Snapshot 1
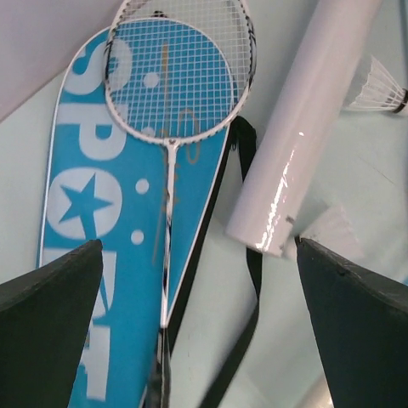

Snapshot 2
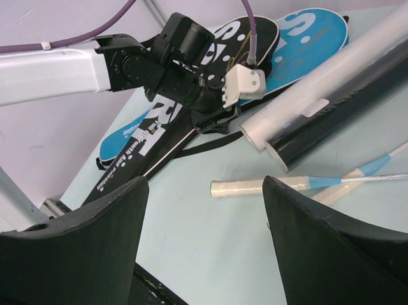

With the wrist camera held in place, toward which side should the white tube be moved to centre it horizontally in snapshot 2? left
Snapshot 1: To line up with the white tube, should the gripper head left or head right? right
